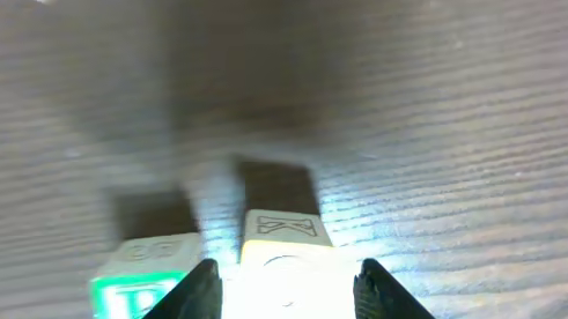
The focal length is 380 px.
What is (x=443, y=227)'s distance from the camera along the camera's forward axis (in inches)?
6.04

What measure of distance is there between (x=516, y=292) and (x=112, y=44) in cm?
19.0

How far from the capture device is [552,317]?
0.539 ft

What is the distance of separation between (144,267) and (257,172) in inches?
2.02

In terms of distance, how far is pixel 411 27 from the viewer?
0.137 meters

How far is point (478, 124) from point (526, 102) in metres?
0.021

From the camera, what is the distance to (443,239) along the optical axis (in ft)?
0.507

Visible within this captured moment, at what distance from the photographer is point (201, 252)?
139 mm

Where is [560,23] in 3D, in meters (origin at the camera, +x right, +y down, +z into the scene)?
(0.105, -0.052, 0.140)

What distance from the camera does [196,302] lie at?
0.075 m

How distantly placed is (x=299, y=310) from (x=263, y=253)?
0.066 feet

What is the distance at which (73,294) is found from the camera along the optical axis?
0.491ft

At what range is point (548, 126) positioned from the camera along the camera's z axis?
5.82 inches

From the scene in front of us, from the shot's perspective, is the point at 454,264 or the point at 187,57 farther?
the point at 454,264

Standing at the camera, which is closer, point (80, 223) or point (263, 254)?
point (263, 254)

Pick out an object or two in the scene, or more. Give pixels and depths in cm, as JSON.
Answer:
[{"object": "pale cube", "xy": [282, 237], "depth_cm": 12.3}, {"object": "green-lettered cube", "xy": [138, 294], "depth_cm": 11.9}]

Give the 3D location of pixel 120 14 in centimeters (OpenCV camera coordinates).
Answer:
(-5.8, -5.1, 13.1)
